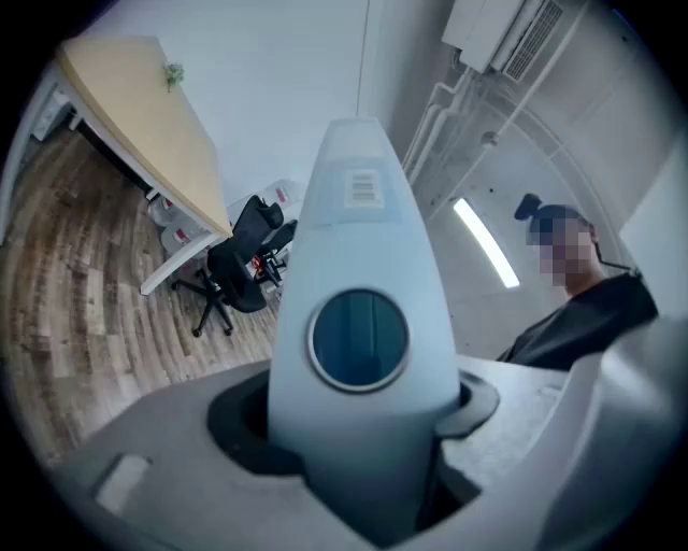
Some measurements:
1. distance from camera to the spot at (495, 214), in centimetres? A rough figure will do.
200
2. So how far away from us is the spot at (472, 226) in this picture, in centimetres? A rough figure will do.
174
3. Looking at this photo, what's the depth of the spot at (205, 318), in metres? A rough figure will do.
1.10
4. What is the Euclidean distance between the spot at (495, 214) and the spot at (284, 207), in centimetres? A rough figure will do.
320
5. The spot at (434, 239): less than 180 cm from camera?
nope
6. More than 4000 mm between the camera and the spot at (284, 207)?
nope
